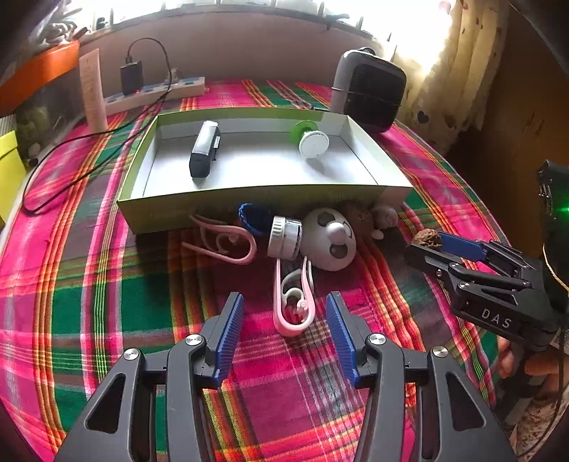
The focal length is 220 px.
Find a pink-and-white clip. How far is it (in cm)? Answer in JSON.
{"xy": [305, 308], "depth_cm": 11.5}
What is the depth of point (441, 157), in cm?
34.6
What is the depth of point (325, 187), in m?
0.148
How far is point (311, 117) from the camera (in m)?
0.242
